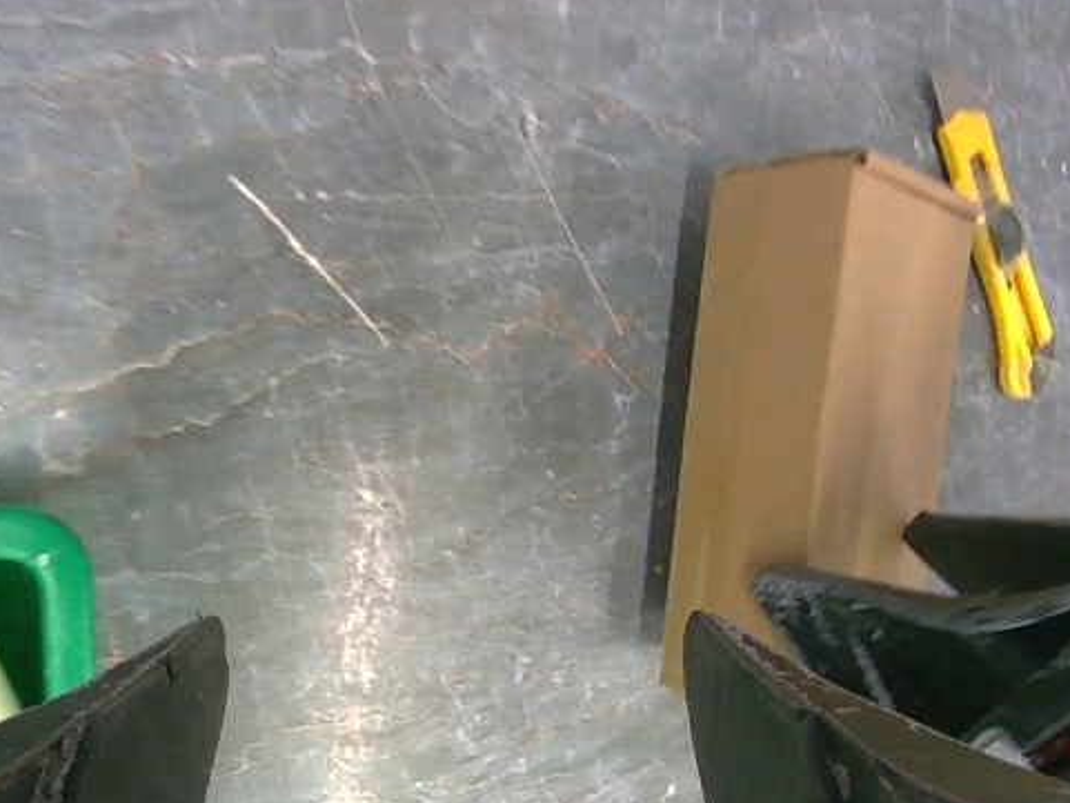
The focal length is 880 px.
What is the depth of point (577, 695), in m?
0.339
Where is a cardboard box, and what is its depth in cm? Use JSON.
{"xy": [839, 250], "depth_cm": 26.4}
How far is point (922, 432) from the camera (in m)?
0.306
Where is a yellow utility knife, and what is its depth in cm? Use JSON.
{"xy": [968, 139], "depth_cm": 35.1}
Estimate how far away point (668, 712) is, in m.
0.357
